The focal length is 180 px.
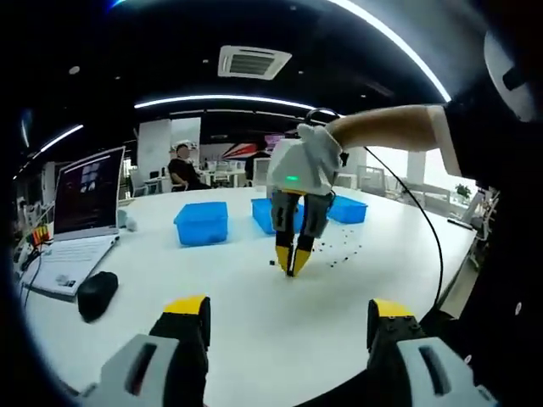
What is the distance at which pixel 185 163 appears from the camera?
2350 mm

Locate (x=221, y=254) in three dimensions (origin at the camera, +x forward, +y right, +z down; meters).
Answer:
(0.312, -0.114, 0.064)

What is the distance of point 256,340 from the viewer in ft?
0.486

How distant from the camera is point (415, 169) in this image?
369.8 cm

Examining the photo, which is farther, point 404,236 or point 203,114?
point 203,114

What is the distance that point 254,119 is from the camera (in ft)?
15.855

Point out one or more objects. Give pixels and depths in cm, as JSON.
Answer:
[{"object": "white table", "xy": [254, 314], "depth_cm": 18.4}]

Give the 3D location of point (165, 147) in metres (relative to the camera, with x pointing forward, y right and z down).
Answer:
(3.920, -3.324, -2.058)

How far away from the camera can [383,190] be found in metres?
2.127

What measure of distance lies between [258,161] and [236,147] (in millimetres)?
3022

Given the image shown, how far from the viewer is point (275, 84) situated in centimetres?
267.5

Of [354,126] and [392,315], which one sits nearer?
[392,315]

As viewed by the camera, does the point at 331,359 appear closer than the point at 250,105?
Yes

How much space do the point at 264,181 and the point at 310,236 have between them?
8.201 ft

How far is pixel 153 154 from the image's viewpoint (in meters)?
3.821

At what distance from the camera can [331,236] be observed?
1.365 ft

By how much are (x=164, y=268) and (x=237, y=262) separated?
0.438 feet

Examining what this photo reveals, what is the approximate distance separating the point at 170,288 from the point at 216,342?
117 millimetres
